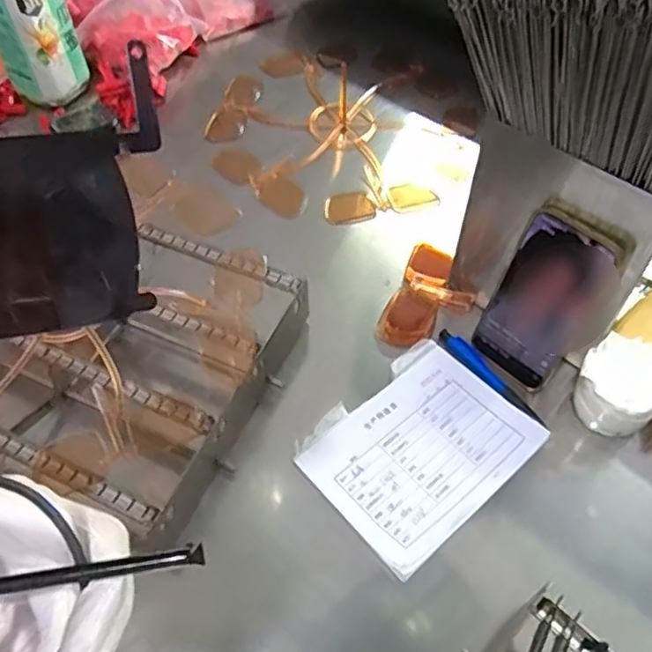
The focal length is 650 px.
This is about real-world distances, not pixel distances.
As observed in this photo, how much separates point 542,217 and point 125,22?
2.129 ft

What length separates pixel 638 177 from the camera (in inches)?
17.22

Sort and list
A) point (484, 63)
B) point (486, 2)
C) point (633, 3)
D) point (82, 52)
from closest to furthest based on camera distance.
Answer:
point (633, 3) < point (486, 2) < point (484, 63) < point (82, 52)

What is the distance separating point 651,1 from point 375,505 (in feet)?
1.239

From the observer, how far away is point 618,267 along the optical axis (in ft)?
1.605

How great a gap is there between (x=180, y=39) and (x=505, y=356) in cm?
59.6

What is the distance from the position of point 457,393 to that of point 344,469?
0.124m

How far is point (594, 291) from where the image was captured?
1.647 feet

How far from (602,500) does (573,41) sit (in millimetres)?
370

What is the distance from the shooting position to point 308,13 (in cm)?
100.9

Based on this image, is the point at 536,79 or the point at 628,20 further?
the point at 536,79

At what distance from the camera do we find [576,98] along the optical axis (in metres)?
0.425

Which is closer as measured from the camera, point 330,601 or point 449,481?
point 449,481

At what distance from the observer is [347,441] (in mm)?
540

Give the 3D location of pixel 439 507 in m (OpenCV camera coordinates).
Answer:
(0.088, 0.141, 0.507)

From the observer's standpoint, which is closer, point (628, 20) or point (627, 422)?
point (628, 20)

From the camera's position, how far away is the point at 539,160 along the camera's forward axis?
557 mm

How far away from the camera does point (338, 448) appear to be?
0.535 metres

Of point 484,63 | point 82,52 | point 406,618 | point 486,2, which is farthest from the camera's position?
point 406,618

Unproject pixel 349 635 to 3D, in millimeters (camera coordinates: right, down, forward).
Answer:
(37, 492, 1032)

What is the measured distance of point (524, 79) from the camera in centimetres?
43.8

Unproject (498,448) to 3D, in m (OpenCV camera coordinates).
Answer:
(0.142, 0.102, 0.537)

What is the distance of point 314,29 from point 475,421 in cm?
72.6
